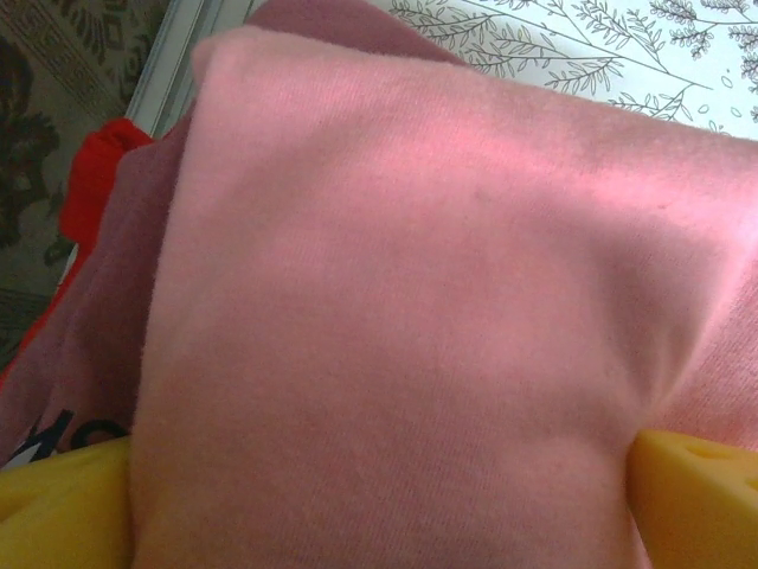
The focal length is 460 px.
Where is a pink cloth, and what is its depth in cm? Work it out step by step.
Pixel: (403, 296)
Endpoints: (153, 290), (675, 385)
Apparent size = √((675 - 153)² + (385 - 290)²) = 531 px
Real size ≈ 10.0 cm
Distance from the camera = focal length · real size / apparent size = 460 · 10.0 / 531 = 8.7 cm
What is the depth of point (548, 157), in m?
0.087
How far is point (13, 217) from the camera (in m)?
0.154
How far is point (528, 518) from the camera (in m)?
0.076
